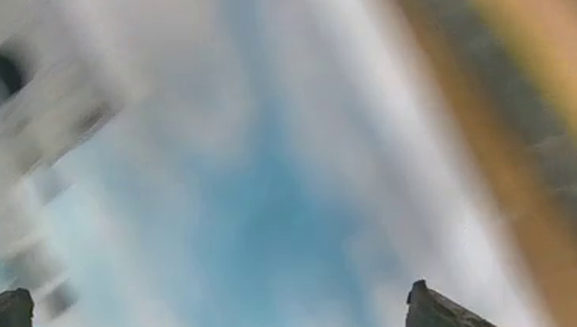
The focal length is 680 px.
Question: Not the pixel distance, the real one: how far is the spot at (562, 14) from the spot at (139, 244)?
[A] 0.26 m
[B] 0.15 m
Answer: B

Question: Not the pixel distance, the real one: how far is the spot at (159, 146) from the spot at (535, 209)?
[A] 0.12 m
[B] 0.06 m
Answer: A

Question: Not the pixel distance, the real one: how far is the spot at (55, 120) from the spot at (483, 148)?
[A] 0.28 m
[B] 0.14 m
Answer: B

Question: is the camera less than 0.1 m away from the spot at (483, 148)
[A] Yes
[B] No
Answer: B

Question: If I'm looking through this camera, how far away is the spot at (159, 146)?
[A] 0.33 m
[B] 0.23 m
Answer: B

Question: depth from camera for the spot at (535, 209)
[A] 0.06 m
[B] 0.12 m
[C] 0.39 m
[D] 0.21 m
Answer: D

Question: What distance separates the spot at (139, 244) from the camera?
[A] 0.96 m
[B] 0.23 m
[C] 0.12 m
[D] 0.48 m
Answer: B

